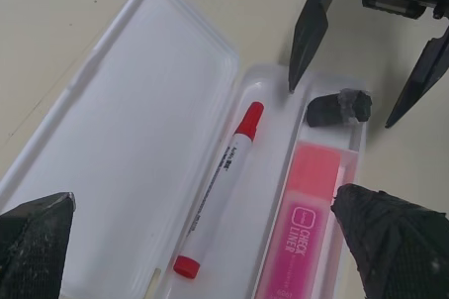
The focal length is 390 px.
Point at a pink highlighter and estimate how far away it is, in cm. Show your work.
Location: (285, 290)
Endpoints: (272, 236), (320, 247)
Size in the image = √((320 − 272)² + (247 − 236)²) = 49 px
Physical size ≈ 2.5 cm
Depth = focal length × physical size ÷ size in the image = 390 × 2.5 ÷ 49 = 19.9 cm
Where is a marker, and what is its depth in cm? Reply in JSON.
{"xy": [203, 228], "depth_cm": 21.8}
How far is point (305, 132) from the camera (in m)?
0.26
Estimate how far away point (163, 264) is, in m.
0.21
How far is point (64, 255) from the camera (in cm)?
9.6
